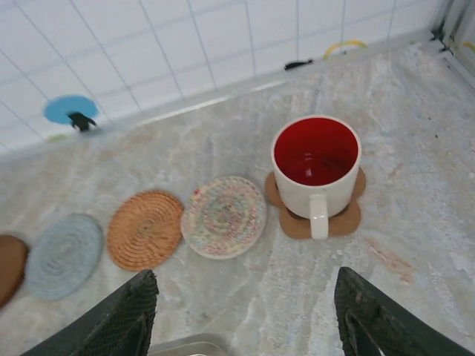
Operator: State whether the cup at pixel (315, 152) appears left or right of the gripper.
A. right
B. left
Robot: A
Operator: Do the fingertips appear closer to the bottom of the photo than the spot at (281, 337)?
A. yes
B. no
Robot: B
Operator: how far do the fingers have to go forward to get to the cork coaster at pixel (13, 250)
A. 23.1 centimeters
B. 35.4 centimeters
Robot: A
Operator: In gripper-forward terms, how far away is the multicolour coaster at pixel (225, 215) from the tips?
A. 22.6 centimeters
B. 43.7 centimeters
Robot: A
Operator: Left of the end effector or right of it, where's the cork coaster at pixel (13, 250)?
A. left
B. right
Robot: A
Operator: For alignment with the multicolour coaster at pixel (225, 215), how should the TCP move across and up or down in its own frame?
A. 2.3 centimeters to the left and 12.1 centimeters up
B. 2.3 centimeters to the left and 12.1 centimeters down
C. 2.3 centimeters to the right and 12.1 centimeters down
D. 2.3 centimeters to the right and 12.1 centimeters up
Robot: B
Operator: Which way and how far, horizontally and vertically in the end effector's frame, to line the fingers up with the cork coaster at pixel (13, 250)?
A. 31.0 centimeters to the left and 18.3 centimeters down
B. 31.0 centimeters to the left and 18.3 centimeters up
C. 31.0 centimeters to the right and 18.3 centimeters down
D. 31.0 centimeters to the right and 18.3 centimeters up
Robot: A
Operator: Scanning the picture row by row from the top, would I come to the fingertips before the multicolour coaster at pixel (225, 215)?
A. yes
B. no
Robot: B
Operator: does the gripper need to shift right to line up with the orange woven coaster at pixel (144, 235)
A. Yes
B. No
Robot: B
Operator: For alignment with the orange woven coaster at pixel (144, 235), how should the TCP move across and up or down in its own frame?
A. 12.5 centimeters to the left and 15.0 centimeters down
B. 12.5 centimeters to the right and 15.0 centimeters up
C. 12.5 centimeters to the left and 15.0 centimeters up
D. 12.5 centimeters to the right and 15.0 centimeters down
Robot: A
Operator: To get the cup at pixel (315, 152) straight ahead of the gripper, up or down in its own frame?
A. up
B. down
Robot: B
